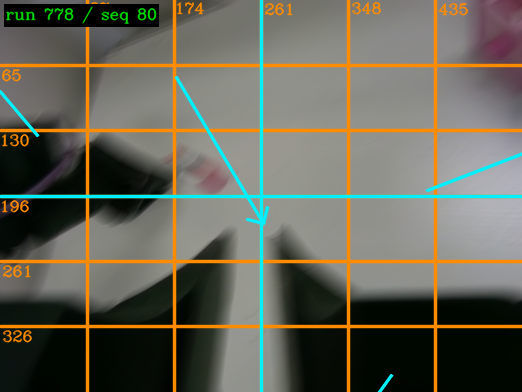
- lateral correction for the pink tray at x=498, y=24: 201 millimetres right.
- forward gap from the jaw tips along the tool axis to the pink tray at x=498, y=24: 197 millimetres.
